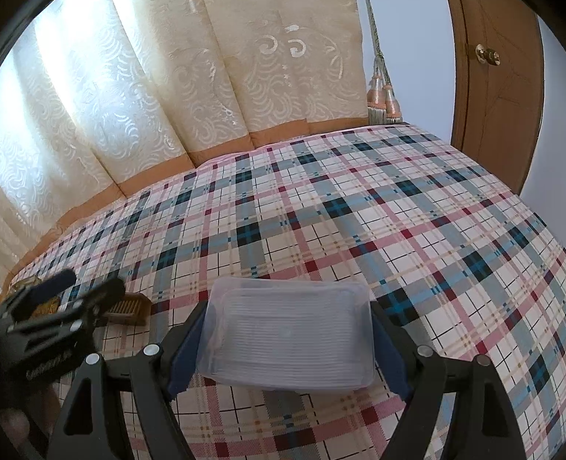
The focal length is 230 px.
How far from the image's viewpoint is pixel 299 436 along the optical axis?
80 millimetres

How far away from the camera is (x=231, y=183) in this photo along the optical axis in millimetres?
271

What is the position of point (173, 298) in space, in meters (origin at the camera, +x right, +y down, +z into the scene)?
(-0.088, 0.053, 0.160)

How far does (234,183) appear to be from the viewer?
0.269 m

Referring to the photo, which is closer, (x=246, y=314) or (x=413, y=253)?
(x=246, y=314)

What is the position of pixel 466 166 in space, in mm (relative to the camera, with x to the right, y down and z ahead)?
(245, -90, 220)

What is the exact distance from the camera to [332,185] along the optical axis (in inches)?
9.01

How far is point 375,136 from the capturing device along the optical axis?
0.306 metres

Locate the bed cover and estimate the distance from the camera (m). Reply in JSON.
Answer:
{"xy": [358, 211], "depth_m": 0.194}

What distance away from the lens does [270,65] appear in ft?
0.823

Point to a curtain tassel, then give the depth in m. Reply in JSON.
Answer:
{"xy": [384, 96], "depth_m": 0.342}

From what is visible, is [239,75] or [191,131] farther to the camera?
[191,131]

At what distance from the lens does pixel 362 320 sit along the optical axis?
0.094 meters

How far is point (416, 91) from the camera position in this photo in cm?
35.9

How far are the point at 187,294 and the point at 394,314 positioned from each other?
0.149 metres

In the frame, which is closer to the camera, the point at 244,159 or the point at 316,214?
the point at 316,214

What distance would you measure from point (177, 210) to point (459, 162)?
37.6 cm

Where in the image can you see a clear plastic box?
(288, 332)

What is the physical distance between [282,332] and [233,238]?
0.388 feet

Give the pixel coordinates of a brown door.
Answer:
[494,82]

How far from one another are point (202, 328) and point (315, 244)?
109mm
